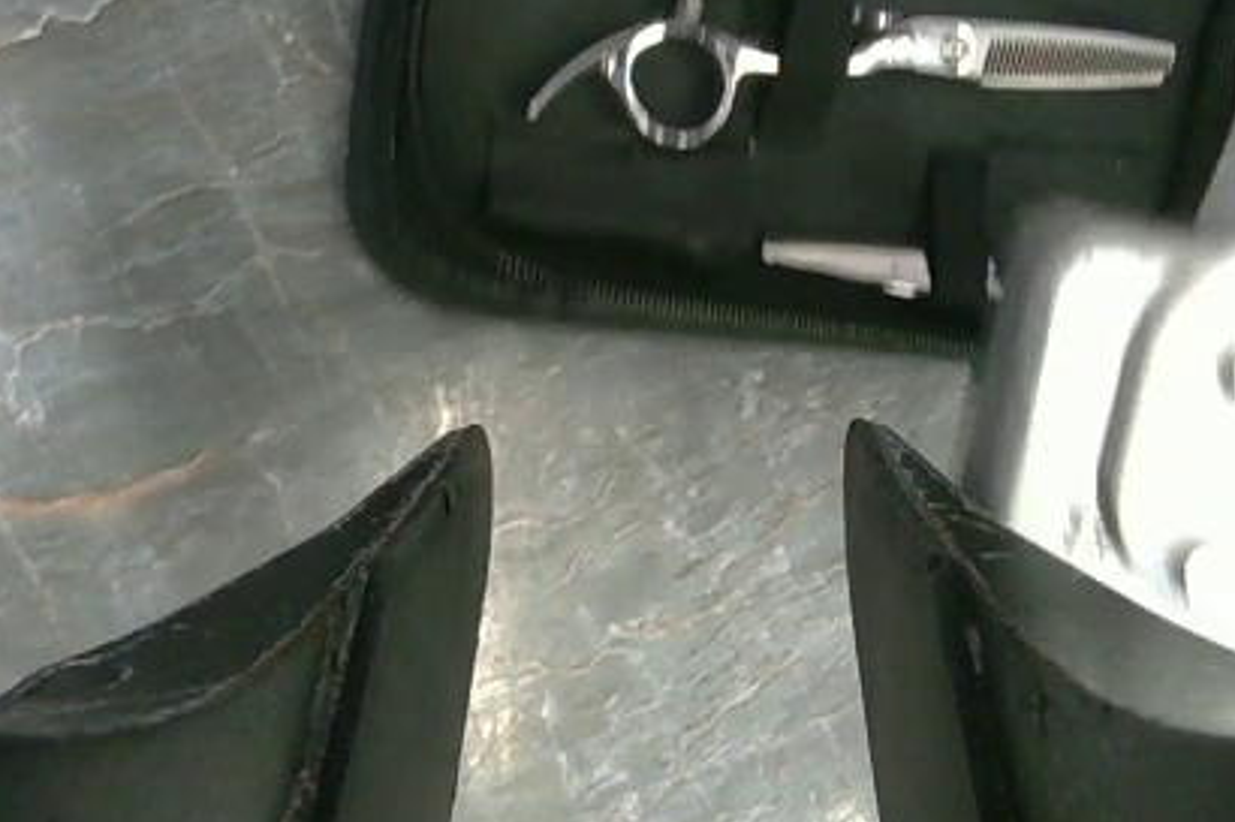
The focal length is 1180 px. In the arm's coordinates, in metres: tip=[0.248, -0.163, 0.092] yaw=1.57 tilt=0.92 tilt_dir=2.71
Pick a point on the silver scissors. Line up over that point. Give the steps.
Silver scissors: pixel (968, 49)
Where the gripper would land: (461, 380)
Error right in the picture ≈ 0.115 m
Error up in the picture ≈ 0.067 m
Picture right, in the arm's axes = (cos(yaw), sin(yaw)) = (cos(1.57), sin(1.57)) = (0.001, 1.000)
Picture up, in the arm's axes = (-sin(yaw), cos(yaw)) = (-1.000, 0.001)
Move = error right * picture right + error up * picture up = 0.115 * (0.001, 1.000) + 0.067 * (-1.000, 0.001) = (-0.067, 0.115) m
Target = tip + move = (0.248, -0.163) + (-0.067, 0.115) = (0.181, -0.048) m
Length of the move = sqrt((-0.067)^2 + 0.115^2) = 0.133 m
Lined up to begin with (within 0.02 m)? 0.133 >= 0.02, so no
